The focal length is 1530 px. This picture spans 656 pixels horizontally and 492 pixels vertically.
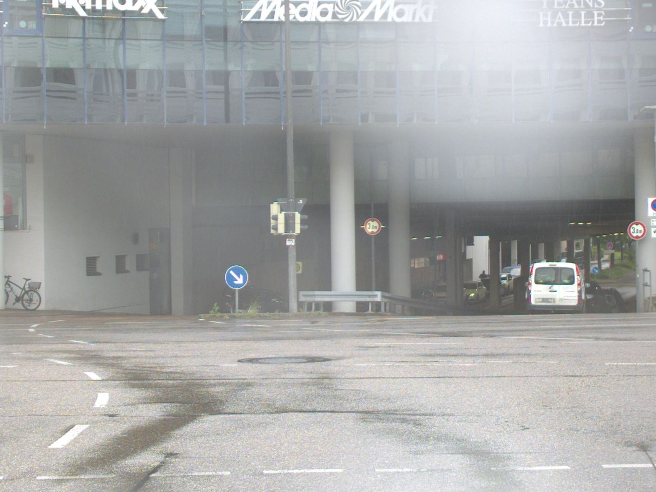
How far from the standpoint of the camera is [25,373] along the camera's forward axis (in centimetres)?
1860

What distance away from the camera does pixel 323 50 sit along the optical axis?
4671 cm

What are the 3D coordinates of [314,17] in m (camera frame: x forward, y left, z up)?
(46.29, 0.41, 6.89)

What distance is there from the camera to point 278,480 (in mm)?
9310

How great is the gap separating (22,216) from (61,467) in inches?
1506

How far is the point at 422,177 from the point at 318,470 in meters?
48.2

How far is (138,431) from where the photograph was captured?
12022 millimetres

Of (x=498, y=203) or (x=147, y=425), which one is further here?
(x=498, y=203)

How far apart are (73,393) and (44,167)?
34988 millimetres

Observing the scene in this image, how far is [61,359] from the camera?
68.7 ft

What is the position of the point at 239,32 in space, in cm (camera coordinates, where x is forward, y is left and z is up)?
(5205, 303, 725)

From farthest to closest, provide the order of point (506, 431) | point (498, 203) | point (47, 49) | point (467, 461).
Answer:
point (498, 203)
point (47, 49)
point (506, 431)
point (467, 461)

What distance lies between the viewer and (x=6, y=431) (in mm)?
12318

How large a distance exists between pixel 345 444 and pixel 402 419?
1564 millimetres

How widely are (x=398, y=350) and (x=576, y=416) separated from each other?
8.63 m

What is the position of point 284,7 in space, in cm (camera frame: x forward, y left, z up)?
(4615, 133, 716)

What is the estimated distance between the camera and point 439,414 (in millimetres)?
12925

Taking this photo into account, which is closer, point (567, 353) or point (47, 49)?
point (567, 353)

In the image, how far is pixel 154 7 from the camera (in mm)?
45249

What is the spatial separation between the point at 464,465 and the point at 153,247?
4792 centimetres

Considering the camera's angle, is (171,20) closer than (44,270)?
Yes

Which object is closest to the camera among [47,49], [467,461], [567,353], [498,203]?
[467,461]

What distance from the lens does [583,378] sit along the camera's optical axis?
16704mm
